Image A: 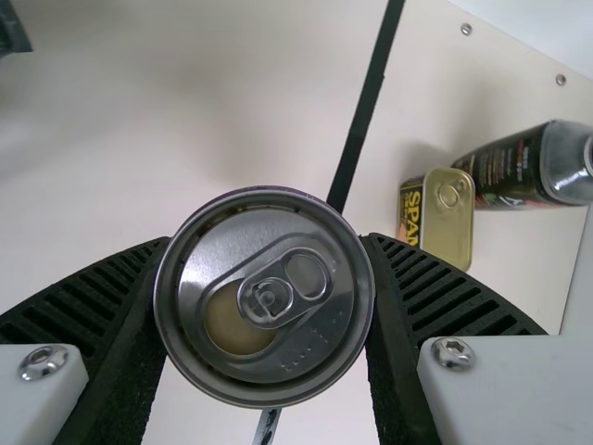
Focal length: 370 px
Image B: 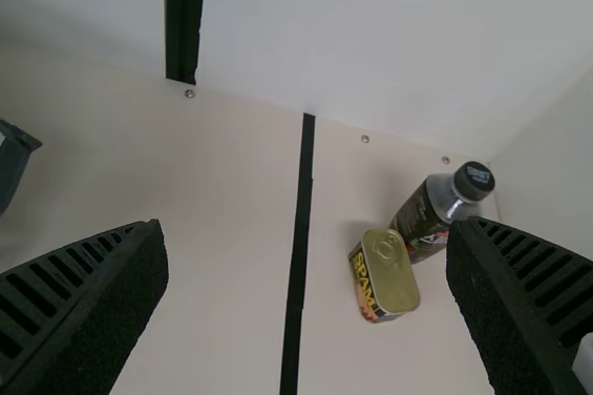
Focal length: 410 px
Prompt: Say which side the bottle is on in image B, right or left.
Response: right

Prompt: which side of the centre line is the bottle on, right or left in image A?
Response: right

